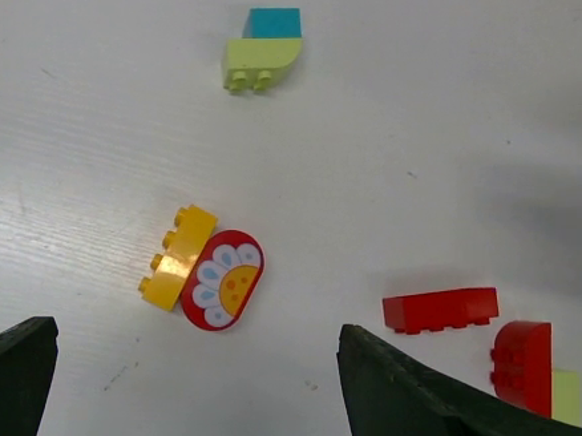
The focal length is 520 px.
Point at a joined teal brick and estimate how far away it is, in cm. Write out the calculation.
Location: (266, 21)
Endpoints: (246, 23), (299, 23)
Size in the image = 299 − 246 = 53 px
True size ≈ 3.3 cm
Depth = focal length × true size / size in the image = 520 × 3.3 / 53 = 32.4 cm
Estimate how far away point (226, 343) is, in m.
0.342
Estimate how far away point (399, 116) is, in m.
0.362
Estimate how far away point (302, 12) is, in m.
0.358
